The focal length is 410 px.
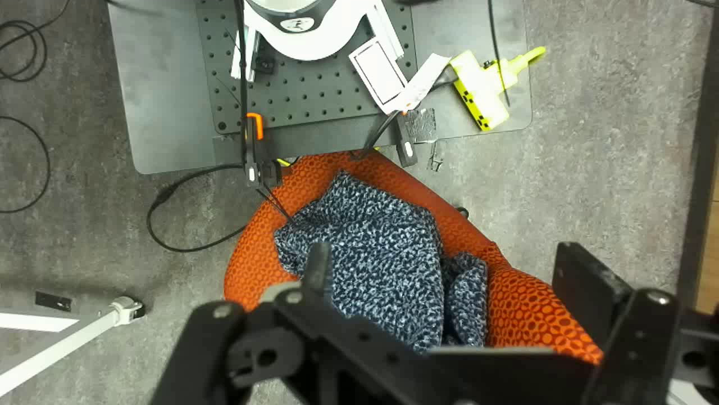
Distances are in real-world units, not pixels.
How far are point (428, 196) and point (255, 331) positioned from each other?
0.79 m

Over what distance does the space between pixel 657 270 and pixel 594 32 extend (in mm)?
790

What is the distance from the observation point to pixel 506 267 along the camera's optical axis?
2.305ft

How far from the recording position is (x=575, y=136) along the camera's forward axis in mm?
1319

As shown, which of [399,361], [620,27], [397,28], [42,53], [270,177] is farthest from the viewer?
[42,53]

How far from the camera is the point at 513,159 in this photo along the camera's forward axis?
133.8 centimetres

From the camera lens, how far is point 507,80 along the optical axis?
22.42 inches

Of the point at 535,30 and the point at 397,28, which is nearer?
the point at 397,28

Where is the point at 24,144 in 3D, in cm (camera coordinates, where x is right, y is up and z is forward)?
(-122.1, 21.3, 150.3)

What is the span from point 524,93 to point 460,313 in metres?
0.34

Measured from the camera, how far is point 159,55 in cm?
62.6

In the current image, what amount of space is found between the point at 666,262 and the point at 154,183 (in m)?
1.75

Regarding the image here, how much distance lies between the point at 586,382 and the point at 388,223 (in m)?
0.65

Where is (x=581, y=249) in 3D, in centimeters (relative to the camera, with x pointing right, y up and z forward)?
(7.6, -1.6, 14.2)

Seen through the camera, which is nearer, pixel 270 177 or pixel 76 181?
pixel 270 177

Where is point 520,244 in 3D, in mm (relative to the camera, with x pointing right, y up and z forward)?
(532, -136, 1365)

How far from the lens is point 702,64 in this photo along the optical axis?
1274mm

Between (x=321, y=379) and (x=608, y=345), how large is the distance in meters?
0.06

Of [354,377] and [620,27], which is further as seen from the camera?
[620,27]

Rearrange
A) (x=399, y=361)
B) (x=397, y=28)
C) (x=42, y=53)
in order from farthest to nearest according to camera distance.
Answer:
(x=42, y=53)
(x=397, y=28)
(x=399, y=361)

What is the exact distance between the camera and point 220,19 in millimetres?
603

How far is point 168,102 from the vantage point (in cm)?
63.5

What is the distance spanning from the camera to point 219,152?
642 mm
